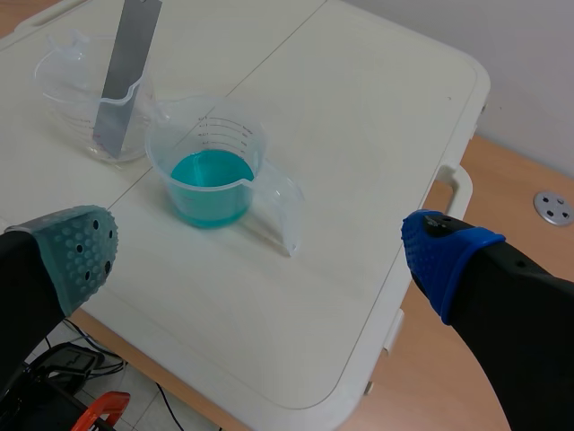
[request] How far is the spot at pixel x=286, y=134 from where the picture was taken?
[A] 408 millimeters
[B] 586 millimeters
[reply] A
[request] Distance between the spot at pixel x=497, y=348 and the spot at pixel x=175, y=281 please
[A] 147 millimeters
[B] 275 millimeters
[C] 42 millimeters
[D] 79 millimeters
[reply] B
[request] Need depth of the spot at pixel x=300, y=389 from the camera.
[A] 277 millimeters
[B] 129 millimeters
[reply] A
